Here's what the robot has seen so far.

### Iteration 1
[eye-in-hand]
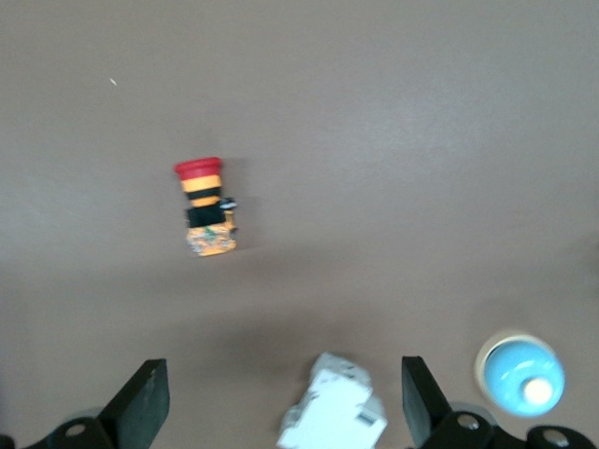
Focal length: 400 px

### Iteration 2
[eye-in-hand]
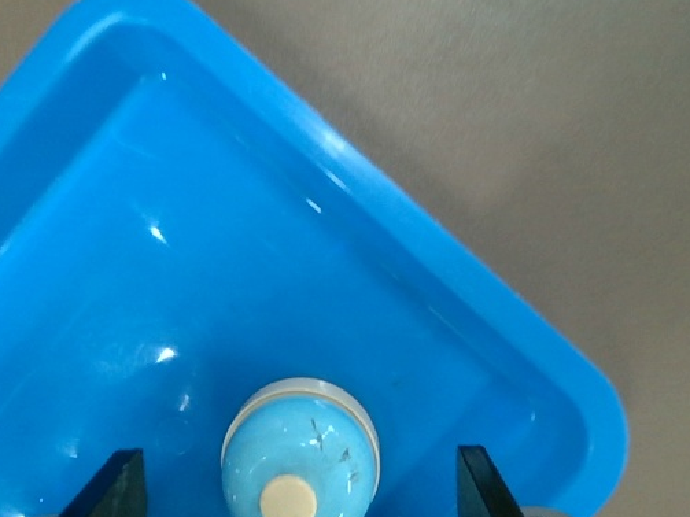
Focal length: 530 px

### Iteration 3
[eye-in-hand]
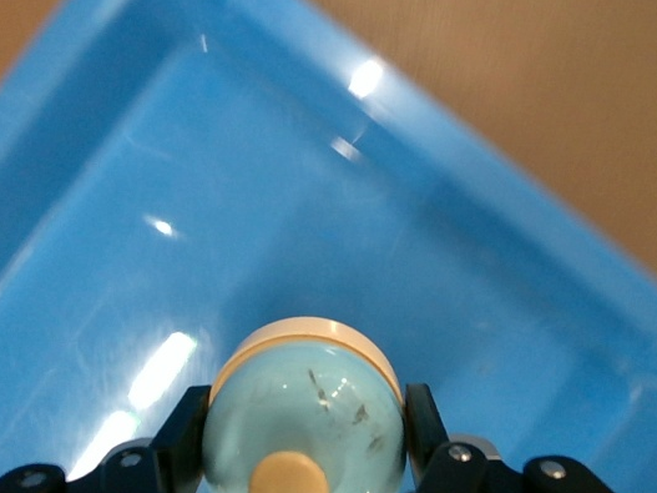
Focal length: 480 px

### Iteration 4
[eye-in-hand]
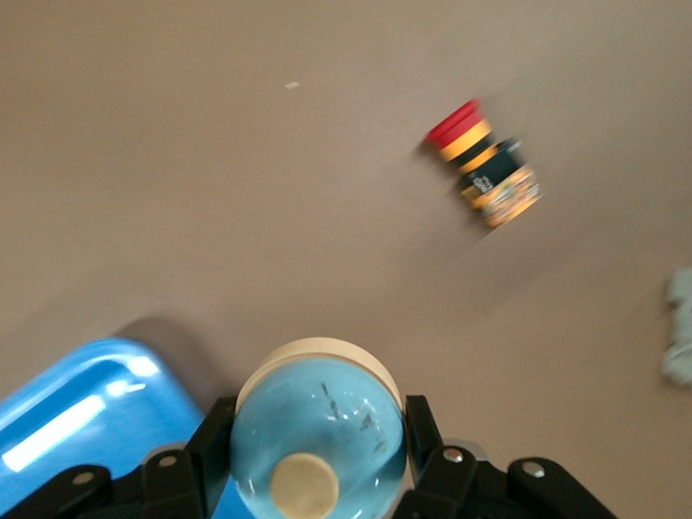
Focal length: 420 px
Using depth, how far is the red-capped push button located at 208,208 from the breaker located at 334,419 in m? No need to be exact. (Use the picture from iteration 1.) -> 0.19
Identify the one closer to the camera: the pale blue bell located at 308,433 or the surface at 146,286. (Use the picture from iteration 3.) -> pale blue bell located at 308,433
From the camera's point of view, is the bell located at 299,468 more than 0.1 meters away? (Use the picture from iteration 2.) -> Yes
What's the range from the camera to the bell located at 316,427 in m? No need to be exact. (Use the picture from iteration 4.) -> 0.12
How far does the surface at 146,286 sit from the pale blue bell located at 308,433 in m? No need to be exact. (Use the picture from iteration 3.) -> 0.09
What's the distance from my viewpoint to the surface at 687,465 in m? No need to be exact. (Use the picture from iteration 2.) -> 0.23
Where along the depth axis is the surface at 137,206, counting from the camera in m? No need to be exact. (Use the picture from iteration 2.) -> 0.22
